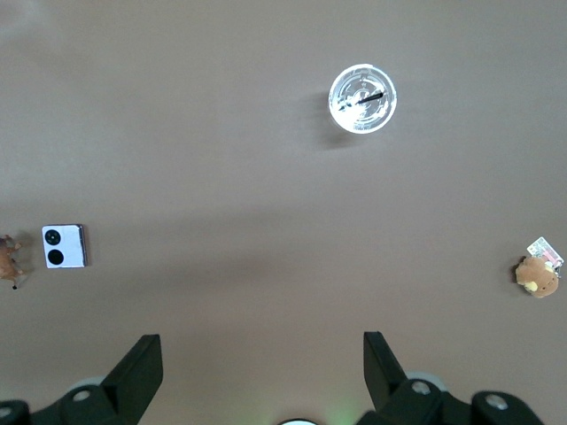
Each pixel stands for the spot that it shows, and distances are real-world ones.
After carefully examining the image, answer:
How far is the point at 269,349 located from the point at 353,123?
482 mm

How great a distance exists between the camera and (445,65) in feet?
2.013

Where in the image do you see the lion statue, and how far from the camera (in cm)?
[11,262], 67.8 cm

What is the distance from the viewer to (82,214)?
2.216 ft

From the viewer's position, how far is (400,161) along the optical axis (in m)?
0.644

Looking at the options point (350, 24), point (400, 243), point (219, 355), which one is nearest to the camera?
point (350, 24)

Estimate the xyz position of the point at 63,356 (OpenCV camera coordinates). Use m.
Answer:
(-0.476, 0.305, 0.727)

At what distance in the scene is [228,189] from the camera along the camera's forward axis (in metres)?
0.660

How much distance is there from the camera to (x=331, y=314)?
696 millimetres

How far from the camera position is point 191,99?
635 millimetres

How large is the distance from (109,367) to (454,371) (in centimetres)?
73.1

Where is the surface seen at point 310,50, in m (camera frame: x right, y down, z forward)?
(0.045, -0.294, 0.616)

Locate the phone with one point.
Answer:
(63, 247)

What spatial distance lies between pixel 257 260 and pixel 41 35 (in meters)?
0.578

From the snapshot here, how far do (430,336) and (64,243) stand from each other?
75.6cm

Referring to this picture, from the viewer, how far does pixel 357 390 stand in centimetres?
72.1

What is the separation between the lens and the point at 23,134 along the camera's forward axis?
65.3 cm

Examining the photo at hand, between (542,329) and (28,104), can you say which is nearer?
(28,104)

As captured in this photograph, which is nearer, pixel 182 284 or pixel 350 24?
pixel 350 24
